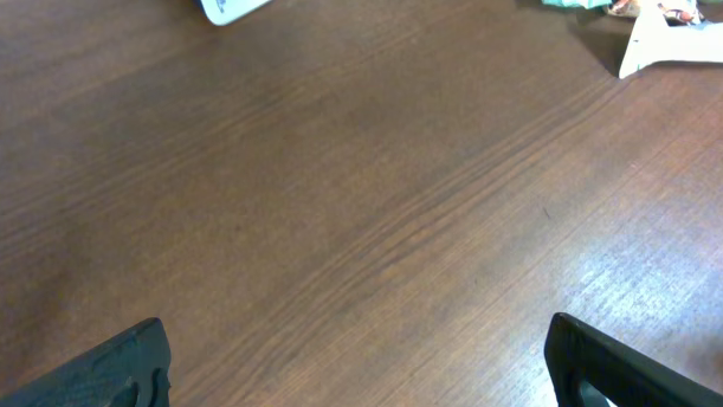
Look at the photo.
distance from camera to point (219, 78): 34 cm
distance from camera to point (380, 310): 29 cm
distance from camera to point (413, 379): 28 cm
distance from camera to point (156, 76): 33 cm
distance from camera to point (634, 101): 42 cm
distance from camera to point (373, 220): 32 cm
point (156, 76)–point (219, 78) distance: 5 cm
